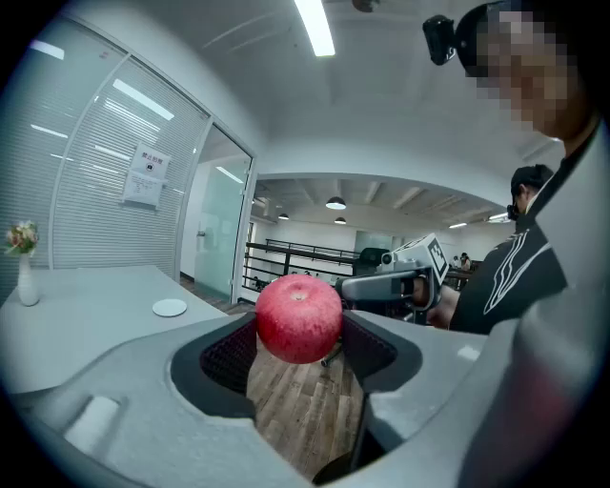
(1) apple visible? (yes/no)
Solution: yes
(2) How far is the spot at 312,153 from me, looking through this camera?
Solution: approx. 201 cm
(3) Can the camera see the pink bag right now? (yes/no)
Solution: no
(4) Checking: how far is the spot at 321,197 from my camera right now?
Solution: approx. 592 cm
